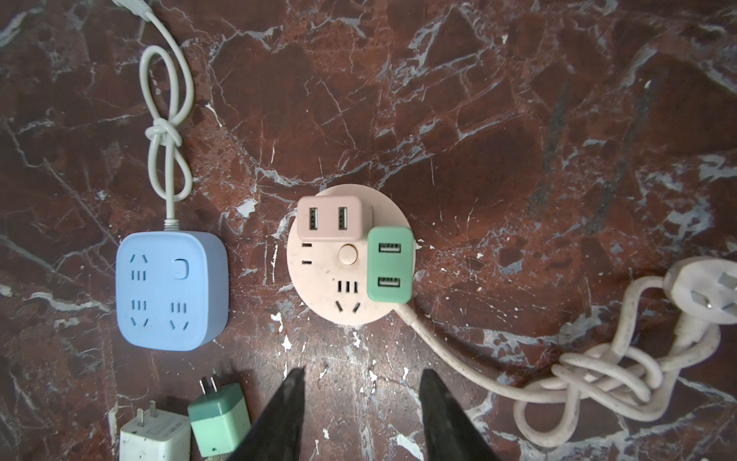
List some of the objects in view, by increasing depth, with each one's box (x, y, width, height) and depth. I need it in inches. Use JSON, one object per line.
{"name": "green USB charger", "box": [367, 226, 48, 77], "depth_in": 5.7}
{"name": "green USB charger", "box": [188, 376, 63, 82], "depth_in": 8.8}
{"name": "white USB charger", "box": [113, 0, 116, 351], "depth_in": 8.9}
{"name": "white power plug", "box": [119, 401, 72, 60], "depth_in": 9.3}

